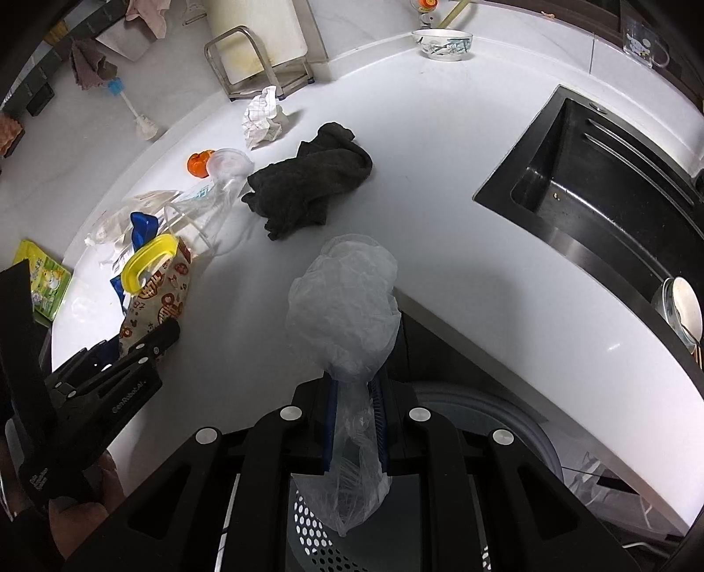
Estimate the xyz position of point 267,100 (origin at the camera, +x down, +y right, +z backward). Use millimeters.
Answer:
(-235, -102, -243)

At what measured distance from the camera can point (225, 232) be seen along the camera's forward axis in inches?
8.99

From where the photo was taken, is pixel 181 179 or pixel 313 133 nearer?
pixel 313 133

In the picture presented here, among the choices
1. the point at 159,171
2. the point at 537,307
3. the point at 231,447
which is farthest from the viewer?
the point at 159,171

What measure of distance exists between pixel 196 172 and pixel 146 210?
3.22 inches

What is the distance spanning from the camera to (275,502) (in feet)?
0.145

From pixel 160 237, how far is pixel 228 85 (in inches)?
17.97

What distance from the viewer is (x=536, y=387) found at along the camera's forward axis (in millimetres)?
122

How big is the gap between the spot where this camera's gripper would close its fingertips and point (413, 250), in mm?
92

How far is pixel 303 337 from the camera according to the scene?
0.111 meters

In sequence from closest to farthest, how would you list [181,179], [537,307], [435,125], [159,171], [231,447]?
[231,447] < [537,307] < [435,125] < [181,179] < [159,171]

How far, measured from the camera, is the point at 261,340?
0.172 meters

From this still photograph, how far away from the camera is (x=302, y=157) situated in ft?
0.664

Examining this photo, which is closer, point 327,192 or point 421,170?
point 327,192

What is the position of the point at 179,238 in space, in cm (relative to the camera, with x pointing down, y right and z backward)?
(-6.1, -17.4, -22.6)

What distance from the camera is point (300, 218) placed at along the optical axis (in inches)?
7.74

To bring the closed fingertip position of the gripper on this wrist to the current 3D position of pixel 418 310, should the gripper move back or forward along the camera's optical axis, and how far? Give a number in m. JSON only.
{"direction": "forward", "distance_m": 0.034}

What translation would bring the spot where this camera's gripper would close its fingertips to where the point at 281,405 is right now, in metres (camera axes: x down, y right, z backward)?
(0.028, -0.045, -0.022)

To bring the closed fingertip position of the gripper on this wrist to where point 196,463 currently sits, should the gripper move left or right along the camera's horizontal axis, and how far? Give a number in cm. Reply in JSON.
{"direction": "left", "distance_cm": 4.2}

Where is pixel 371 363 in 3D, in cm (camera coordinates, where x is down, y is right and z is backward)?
(2.4, 0.7, -10.1)

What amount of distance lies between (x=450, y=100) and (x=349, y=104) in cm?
13.2

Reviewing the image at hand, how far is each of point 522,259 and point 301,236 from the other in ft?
0.532

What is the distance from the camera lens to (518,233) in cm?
16.3

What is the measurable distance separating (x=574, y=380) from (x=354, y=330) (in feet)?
0.448

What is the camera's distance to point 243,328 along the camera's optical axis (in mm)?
179

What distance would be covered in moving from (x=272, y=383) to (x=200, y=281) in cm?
12.0

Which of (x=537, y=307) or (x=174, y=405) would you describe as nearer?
(x=537, y=307)
